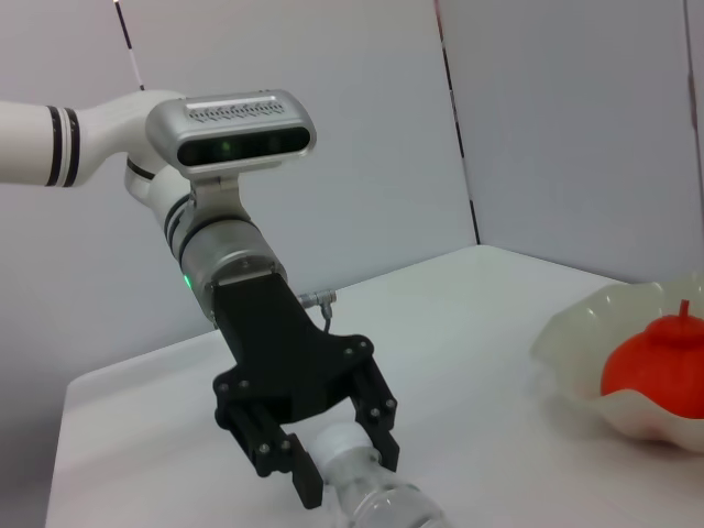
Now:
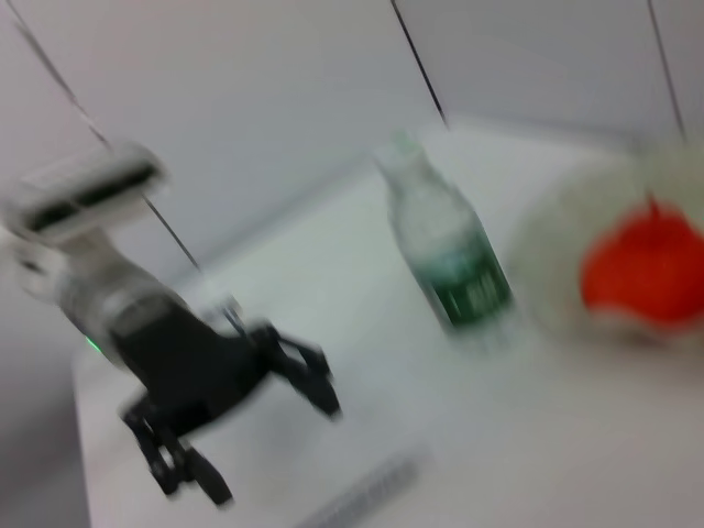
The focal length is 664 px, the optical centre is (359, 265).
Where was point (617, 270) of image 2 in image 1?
[641, 362]
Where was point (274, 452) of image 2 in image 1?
[263, 479]
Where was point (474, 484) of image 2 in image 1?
out of view
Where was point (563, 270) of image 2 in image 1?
[586, 366]
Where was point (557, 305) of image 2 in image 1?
[577, 386]
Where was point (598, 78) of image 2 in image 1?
[640, 226]
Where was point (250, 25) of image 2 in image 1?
[332, 122]
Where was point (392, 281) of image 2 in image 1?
[411, 360]
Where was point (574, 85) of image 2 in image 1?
[616, 230]
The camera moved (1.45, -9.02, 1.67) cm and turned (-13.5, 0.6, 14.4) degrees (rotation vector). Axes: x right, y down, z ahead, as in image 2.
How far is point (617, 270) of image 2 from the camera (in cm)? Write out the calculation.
Same point in image 1: (641, 362)
Lens distortion: small
With the camera's turn undone = (641, 362) rotated by (13.5, -0.6, -14.4) degrees = (630, 134)
Disparity in y = 134 − 270 = -136 px
Pixels from centre = 134 − 265 = -131 px
Depth = (focal length × move down − pixels from centre × move ahead) / disparity = (664 × (-9.02) − (-131) × 1.67) / (-136) = (-5989.28 − (-218.77)) / (-136) = -5770.51 / (-136) = 42.4 cm
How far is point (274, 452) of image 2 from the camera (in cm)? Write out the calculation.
Same point in image 1: (263, 479)
Lens distortion: small
With the camera's turn undone = (263, 479) rotated by (13.5, -0.6, -14.4) degrees = (295, 334)
Disparity in y = 334 − 452 = -118 px
Pixels from centre = 334 − 265 = 69 px
Depth = (focal length × move down − pixels from centre × move ahead) / disparity = (664 × (-9.02) − 69 × 1.67) / (-118) = (-5989.28 − 115.23) / (-118) = -6104.51 / (-118) = 51.7 cm
